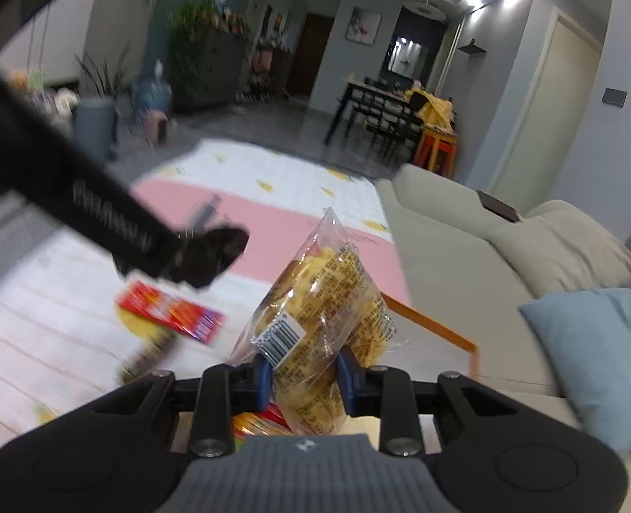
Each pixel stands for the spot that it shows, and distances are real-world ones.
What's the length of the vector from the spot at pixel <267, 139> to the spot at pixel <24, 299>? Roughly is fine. Roughly 9 ft in a straight line.
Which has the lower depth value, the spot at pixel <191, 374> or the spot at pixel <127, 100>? That would be the spot at pixel <191, 374>.
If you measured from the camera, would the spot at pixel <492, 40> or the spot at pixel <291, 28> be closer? It's the spot at pixel <492, 40>.
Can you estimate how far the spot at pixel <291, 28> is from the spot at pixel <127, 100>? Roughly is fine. Close to 13 ft.
